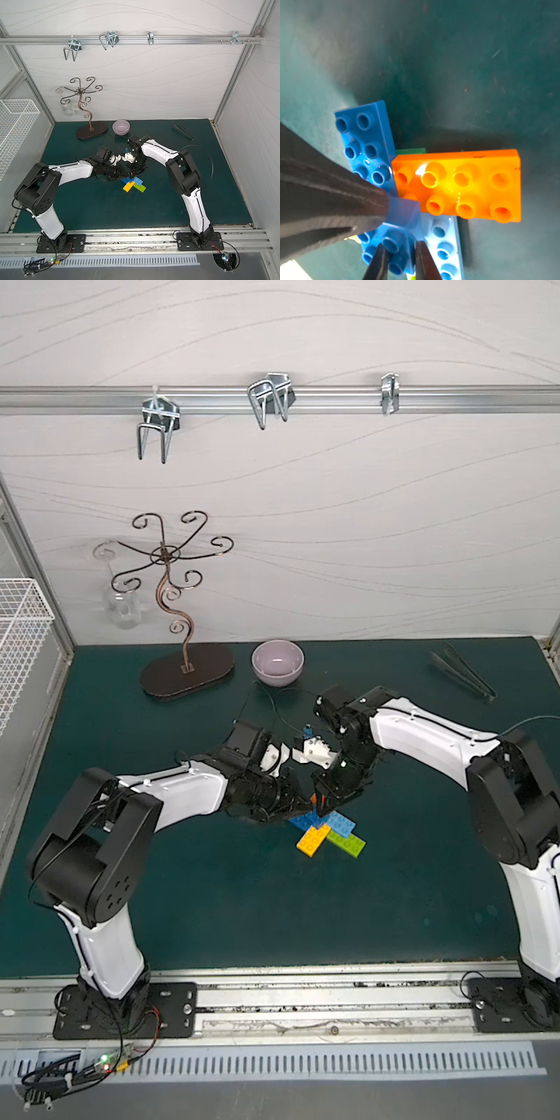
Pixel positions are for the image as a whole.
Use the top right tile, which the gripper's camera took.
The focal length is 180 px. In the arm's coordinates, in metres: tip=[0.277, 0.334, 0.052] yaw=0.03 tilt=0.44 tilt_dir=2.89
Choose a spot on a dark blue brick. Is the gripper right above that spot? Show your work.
Dark blue brick: at (364, 139)
Going straight down, the gripper lands at: (395, 254)
Error right in the image ~ -0.029 m
Error up in the image ~ 0.051 m
Image right, in the arm's axes = (cos(yaw), sin(yaw)) = (cos(0.03), sin(0.03)) = (1.000, 0.030)
Image up, in the arm's axes = (-sin(yaw), cos(yaw)) = (-0.030, 1.000)
Move = error right * image right + error up * image up = -0.029 * (1.000, 0.030) + 0.051 * (-0.030, 1.000) = (-0.031, 0.050) m
Goal = tip + move = (0.277, 0.334) + (-0.031, 0.050) = (0.246, 0.384) m
Distance to move = sqrt((-0.031)**2 + 0.050**2) = 0.059 m
Lined up (within 0.02 m)? 0.059 >= 0.02, so no
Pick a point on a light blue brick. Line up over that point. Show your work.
Light blue brick: at (444, 252)
Going straight down, the gripper lands at: (395, 254)
Error right in the image ~ 0.023 m
Error up in the image ~ -0.013 m
Image right, in the arm's axes = (cos(yaw), sin(yaw)) = (cos(0.03), sin(0.03)) = (1.000, 0.030)
Image up, in the arm's axes = (-sin(yaw), cos(yaw)) = (-0.030, 1.000)
Move = error right * image right + error up * image up = 0.023 * (1.000, 0.030) + (-0.013) * (-0.030, 1.000) = (0.023, -0.012) m
Goal = tip + move = (0.277, 0.334) + (0.023, -0.012) = (0.300, 0.322) m
Distance to move = sqrt(0.023**2 + (-0.012)**2) = 0.026 m
Lined up before the move (within 0.02 m)? 0.026 >= 0.02, so no
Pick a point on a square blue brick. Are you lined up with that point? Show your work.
Square blue brick: at (404, 213)
Going straight down, the gripper lands at: (395, 254)
Error right in the image ~ 0.002 m
Error up in the image ~ 0.021 m
Image right, in the arm's axes = (cos(yaw), sin(yaw)) = (cos(0.03), sin(0.03)) = (1.000, 0.030)
Image up, in the arm's axes = (-sin(yaw), cos(yaw)) = (-0.030, 1.000)
Move = error right * image right + error up * image up = 0.002 * (1.000, 0.030) + 0.021 * (-0.030, 1.000) = (0.001, 0.021) m
Goal = tip + move = (0.277, 0.334) + (0.001, 0.021) = (0.278, 0.355) m
Distance to move = sqrt(0.001**2 + 0.021**2) = 0.021 m
Lined up (within 0.02 m)? 0.021 >= 0.02, so no
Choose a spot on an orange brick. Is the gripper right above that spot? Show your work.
Orange brick: at (461, 185)
Going straight down, the gripper lands at: (395, 254)
Error right in the image ~ 0.027 m
Error up in the image ~ 0.036 m
Image right, in the arm's axes = (cos(yaw), sin(yaw)) = (cos(0.03), sin(0.03)) = (1.000, 0.030)
Image up, in the arm's axes = (-sin(yaw), cos(yaw)) = (-0.030, 1.000)
Move = error right * image right + error up * image up = 0.027 * (1.000, 0.030) + 0.036 * (-0.030, 1.000) = (0.026, 0.037) m
Goal = tip + move = (0.277, 0.334) + (0.026, 0.037) = (0.303, 0.371) m
Distance to move = sqrt(0.026**2 + 0.037**2) = 0.045 m
Lined up (within 0.02 m)? 0.045 >= 0.02, so no
